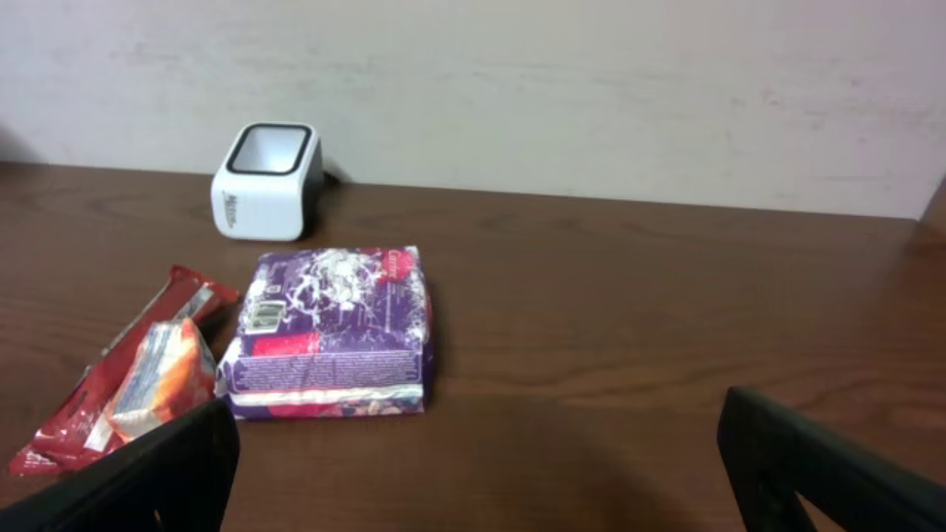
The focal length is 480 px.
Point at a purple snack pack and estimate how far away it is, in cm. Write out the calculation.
Pixel: (330, 352)
Opposite edges: (236, 334), (428, 330)
Size in pixels = √((428 - 236)² + (334 - 330)²) = 192 px
True size ≈ 11.0 cm
Distance = focal length × true size / size in pixels = 480 × 11.0 / 192 = 27.5 cm
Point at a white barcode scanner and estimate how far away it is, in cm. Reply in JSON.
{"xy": [268, 179], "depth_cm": 45.4}
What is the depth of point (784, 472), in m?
0.078
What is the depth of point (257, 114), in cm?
57.6
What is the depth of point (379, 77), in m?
0.547
